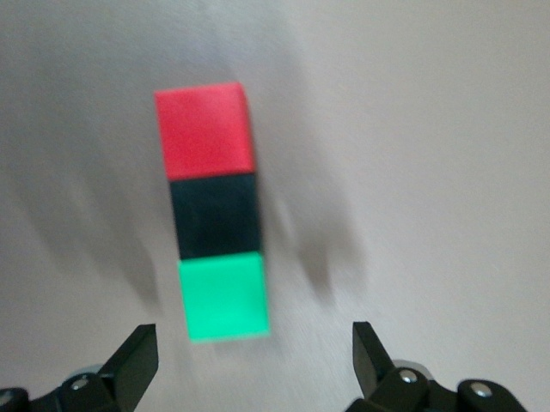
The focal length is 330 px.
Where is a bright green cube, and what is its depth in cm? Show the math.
Position in the image: (222, 287)
Edges: (219, 256), (229, 338)
Size in the image = sqrt((229 - 219)^2 + (338 - 256)^2) = 83 px
Real size: about 3.4 cm
Distance = focal length * real size / size in the image = 330 * 3.4 / 83 = 13.5 cm
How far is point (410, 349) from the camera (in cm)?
18.5
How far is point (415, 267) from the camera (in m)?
0.181
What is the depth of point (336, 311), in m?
0.181
